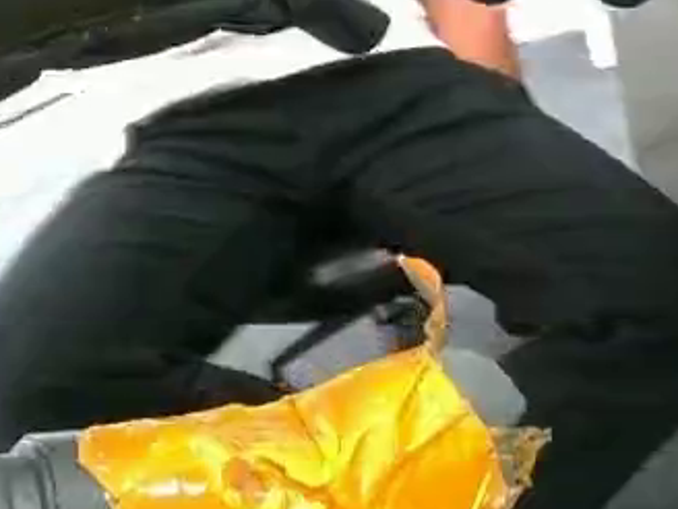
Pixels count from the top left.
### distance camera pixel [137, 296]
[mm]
Approximately 730 millimetres

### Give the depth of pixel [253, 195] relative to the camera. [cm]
Approximately 80.6 centimetres

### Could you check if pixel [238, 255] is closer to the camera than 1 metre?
Yep

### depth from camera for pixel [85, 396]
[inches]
Approximately 27.4 inches

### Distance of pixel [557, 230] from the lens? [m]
Approximately 0.683 metres

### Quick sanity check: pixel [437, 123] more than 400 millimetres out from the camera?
Yep

